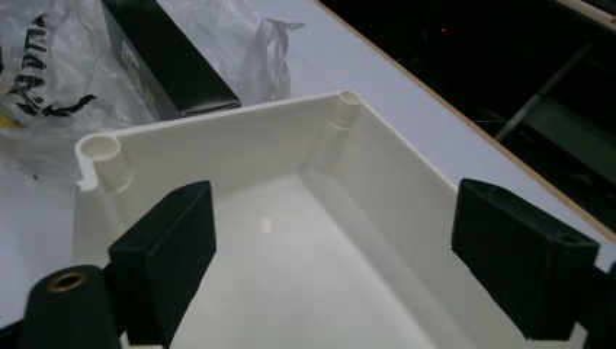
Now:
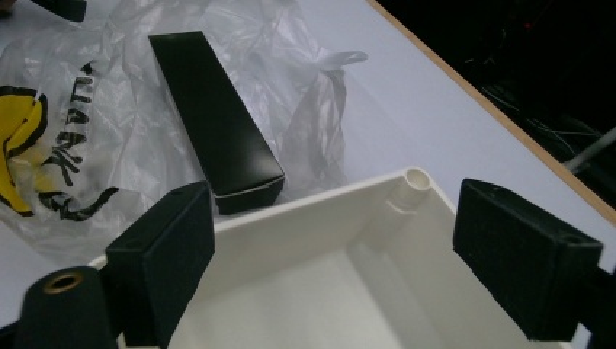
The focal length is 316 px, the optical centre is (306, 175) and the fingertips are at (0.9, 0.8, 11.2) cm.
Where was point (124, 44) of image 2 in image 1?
[76, 1]
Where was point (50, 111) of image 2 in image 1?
[4, 58]
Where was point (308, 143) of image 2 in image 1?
[259, 80]
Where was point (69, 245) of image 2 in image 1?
[49, 148]
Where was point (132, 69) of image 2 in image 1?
[86, 25]
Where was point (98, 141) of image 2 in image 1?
[59, 83]
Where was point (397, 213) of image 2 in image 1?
[337, 129]
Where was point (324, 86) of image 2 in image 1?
[269, 29]
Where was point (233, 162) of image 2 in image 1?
[195, 92]
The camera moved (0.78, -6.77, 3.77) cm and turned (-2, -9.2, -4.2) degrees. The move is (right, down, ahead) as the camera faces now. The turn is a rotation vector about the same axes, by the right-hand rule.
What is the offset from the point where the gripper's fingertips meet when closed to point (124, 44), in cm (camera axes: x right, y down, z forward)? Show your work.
Match in image 1: (76, 1)
Lens distortion: small
With the camera's turn undone = (76, 1) rotated by (2, 9.2, 4.2) degrees = (155, -10)
Disparity in y = -10 - 44 = -54 px
Pixels from centre = -10 - 175 = -185 px
Depth = (focal length * move down - pixels from centre * move ahead) / disparity = (316 * (-6.77) - (-185) * 3.77) / (-54) = (-2139.32 - (-697.45)) / (-54) = -1441.87 / (-54) = 26.7 cm
Right of the camera ≈ -15.6 cm
Down from the camera ≈ -11.2 cm
Offset = (right, down, depth) - fingertips = (-15.6, -11.2, 26.7) - (0.9, 0.8, 11.2) = (-16.5, -12.0, 15.5) cm
Between the fingers? no
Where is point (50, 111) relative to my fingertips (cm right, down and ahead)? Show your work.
Match in image 1: (4, 58)
Lens distortion: small
With the camera's turn undone = (4, 58) rotated by (2, 9.2, 4.2) degrees = (94, 43)
Disparity in y = 43 - 111 = -68 px
Pixels from centre = 43 - 175 = -132 px
Depth = (focal length * move down - pixels from centre * move ahead) / disparity = (316 * (-6.77) - (-132) * 3.77) / (-68) = (-2139.32 - (-497.64)) / (-68) = -1641.68 / (-68) = 24.1 cm
Right of the camera ≈ -19.8 cm
Down from the camera ≈ -4.9 cm
Offset = (right, down, depth) - fingertips = (-19.8, -4.9, 24.1) - (0.9, 0.8, 11.2) = (-20.7, -5.7, 12.9) cm
Between the fingers? no
